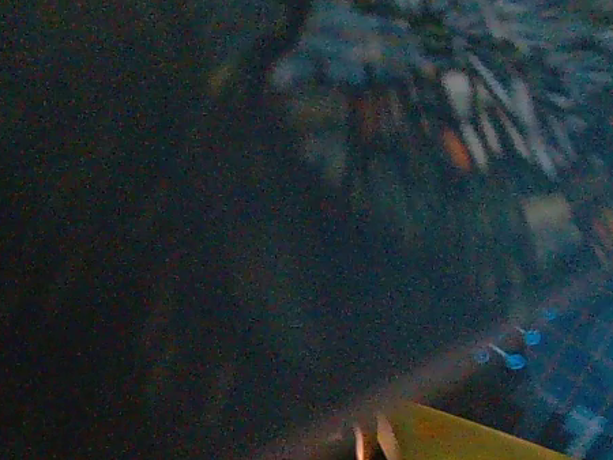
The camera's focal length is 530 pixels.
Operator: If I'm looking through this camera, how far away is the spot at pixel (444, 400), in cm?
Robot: Close to 70.5 cm.
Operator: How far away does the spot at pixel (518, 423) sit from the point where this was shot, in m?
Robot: Approximately 0.669 m.
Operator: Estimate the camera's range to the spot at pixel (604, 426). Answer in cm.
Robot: 63.8 cm from the camera.
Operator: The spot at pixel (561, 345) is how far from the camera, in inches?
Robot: The spot at pixel (561, 345) sits about 26.6 in away.
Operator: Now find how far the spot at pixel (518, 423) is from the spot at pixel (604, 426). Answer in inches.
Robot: Around 3.7 in, point to point.
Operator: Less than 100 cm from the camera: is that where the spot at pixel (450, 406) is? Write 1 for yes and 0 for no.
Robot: 1
